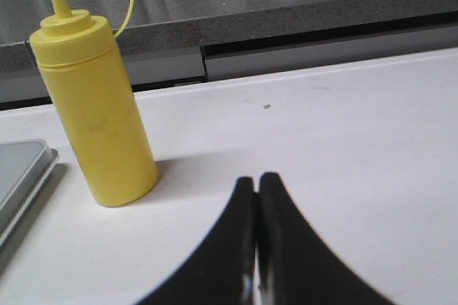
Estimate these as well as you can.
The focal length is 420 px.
What left-right shift would put the TCP in line with the seasoning at pixel (97, 119)? Tell me briefly.

0.131 m left, more or less.

Teleop check — nudging the hand 0.13 m forward, would it still be short of the seasoning at pixel (97, 119)? (Y/N)

Y.

